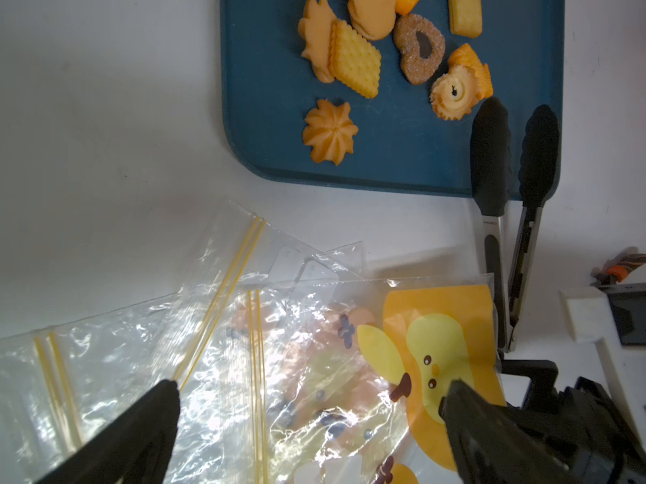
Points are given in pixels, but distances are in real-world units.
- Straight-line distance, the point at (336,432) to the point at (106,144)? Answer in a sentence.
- Going straight from the point at (336,432) to the point at (106,144) covers 9.4 in.
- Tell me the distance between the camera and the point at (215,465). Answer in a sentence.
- The depth of the point at (215,465) is 6.9 in.
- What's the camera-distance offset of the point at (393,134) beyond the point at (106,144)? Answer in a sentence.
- From the camera, the point at (393,134) is more distant than the point at (106,144) by 3.2 in.
